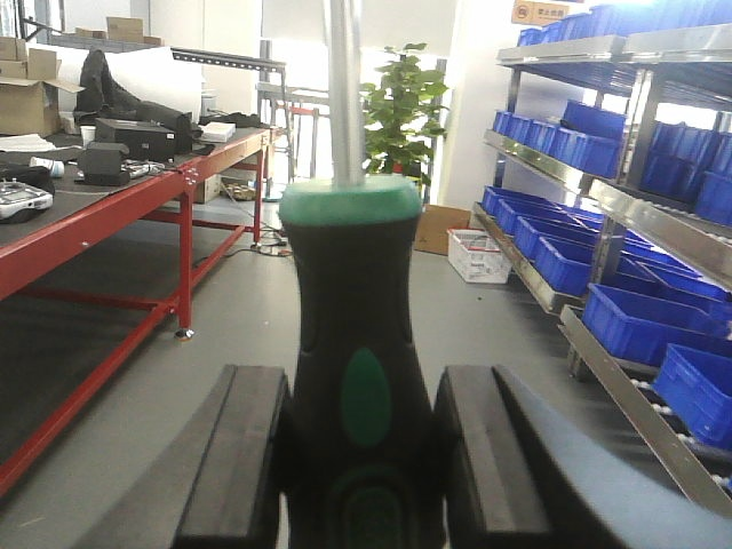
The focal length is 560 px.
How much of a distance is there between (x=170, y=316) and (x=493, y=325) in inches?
63.47

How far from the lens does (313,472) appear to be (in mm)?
98

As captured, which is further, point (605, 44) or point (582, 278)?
point (582, 278)

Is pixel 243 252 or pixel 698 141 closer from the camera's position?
pixel 698 141

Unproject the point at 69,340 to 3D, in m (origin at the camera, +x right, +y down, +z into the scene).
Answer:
(-1.224, 0.342, 2.358)

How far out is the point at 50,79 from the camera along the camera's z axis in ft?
8.106

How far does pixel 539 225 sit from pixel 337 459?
319.7 centimetres

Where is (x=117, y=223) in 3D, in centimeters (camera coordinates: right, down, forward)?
(-72.7, -10.0, 166.8)

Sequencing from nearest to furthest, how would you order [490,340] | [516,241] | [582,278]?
[582,278] → [490,340] → [516,241]

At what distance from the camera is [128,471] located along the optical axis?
1693 mm

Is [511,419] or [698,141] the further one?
[698,141]

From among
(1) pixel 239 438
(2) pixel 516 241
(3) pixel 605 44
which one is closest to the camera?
(1) pixel 239 438

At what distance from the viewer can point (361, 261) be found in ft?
0.317

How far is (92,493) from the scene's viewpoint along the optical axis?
1600 millimetres

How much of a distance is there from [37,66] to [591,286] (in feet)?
8.009

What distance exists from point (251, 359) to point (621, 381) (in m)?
1.396

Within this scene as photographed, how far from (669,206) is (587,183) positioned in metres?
0.306

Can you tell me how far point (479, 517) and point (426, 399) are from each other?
31 millimetres

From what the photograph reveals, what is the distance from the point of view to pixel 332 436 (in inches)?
3.80

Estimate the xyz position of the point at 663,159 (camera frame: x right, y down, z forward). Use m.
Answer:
(1.252, -0.413, 2.402)

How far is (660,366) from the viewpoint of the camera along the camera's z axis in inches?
77.51

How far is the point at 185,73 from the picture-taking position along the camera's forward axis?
303.3cm

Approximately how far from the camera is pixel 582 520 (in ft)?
0.220
